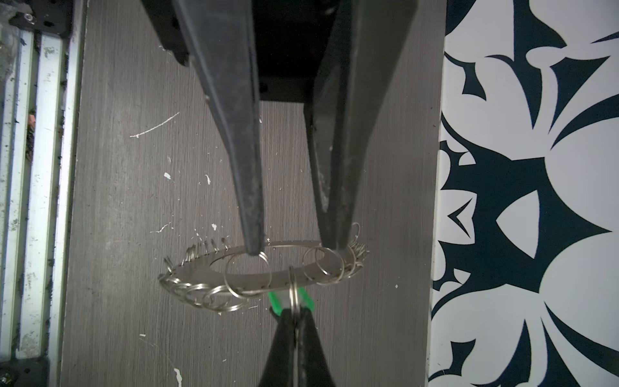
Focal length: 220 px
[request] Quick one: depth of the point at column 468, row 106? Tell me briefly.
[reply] Estimated at 513 millimeters.
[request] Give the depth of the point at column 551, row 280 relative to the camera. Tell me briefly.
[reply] Depth: 377 millimeters.
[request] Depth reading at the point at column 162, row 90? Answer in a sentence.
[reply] It's about 342 millimeters away.
